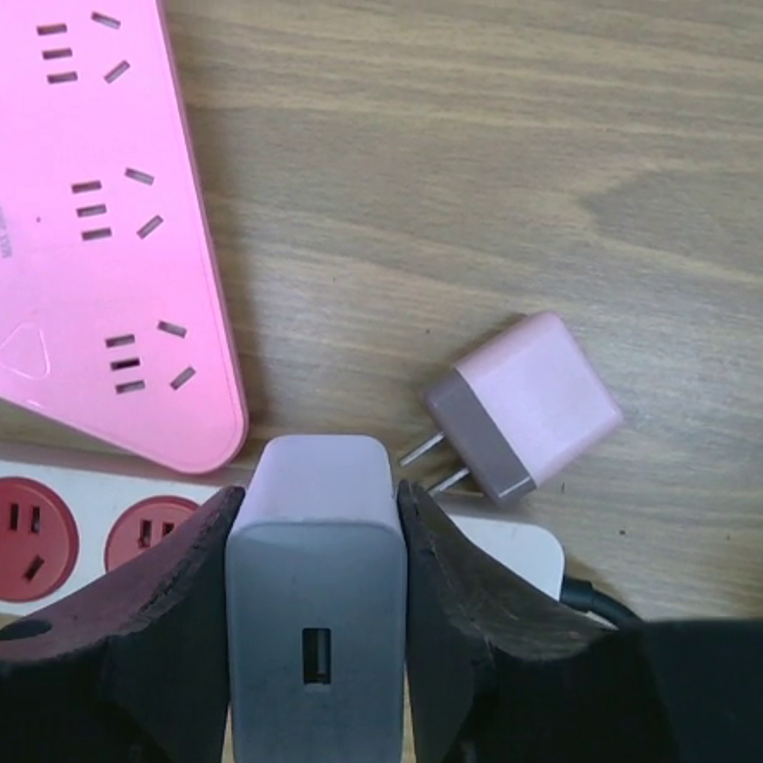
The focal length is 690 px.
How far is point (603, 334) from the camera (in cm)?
21.3
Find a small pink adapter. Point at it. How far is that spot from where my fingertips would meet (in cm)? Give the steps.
Where the fingertips would meet: at (322, 502), depth ≈ 14.9 cm
Small pink adapter: at (522, 404), depth ≈ 18.9 cm
Forward = object depth − fingertip depth = 18.9 − 14.9 = 4.0 cm
Right of the fingertips ≈ 5.4 cm
Down from the fingertips ≈ -2.2 cm
Distance = √(forward² + right² + down²) = √(4.0² + 5.4² + (-2.2)²) = 7.1 cm
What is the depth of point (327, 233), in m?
0.212
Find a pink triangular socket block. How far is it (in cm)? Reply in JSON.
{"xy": [4, 232], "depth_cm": 17.6}
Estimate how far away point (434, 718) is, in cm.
9.0
